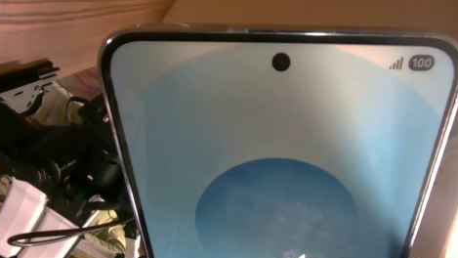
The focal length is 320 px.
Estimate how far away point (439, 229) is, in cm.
243.4
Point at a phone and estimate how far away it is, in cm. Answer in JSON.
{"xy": [280, 126], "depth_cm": 6.9}
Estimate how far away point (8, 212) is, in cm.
44.2
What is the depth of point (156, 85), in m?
0.07
